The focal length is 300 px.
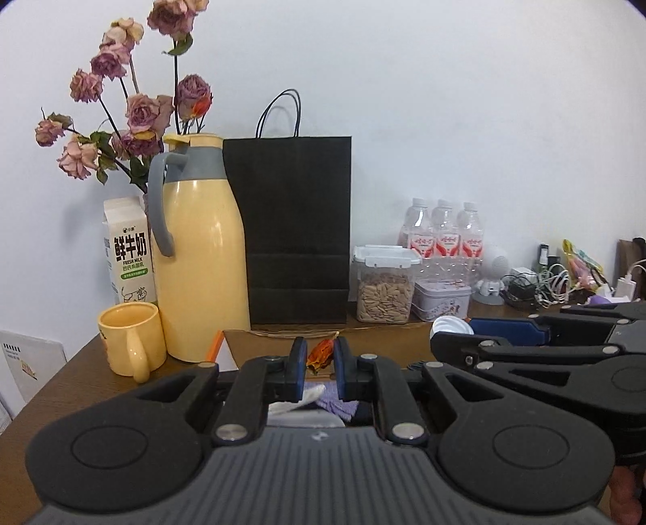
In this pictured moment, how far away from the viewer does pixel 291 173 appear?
0.484 meters

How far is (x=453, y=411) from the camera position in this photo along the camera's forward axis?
0.065 m

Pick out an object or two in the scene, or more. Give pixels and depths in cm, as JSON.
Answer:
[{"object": "milk carton", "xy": [127, 250], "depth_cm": 42.2}, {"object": "cardboard box", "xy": [363, 341], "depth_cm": 36.5}, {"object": "black paper bag", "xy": [294, 230], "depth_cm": 50.5}, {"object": "small tin", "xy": [442, 299], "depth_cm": 53.1}, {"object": "yellow thermos jug", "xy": [198, 258], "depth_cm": 36.0}, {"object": "yellow mug", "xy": [131, 343], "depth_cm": 30.3}]

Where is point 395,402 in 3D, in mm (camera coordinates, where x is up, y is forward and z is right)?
(-34, 72, 19)

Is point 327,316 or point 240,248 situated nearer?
point 240,248

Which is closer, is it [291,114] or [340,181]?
[340,181]

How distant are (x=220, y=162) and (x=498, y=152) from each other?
62.4cm

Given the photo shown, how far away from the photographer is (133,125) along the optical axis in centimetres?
34.0

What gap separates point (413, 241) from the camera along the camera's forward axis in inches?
23.33

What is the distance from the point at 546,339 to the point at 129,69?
841 mm

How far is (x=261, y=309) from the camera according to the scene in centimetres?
53.0

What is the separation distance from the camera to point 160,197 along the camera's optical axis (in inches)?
11.80

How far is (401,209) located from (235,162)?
0.351m

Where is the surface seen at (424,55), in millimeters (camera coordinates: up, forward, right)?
(491, 531, 237)

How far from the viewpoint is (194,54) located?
491 mm

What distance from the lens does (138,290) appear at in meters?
0.447

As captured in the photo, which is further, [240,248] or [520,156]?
[520,156]

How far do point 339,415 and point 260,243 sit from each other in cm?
33.3
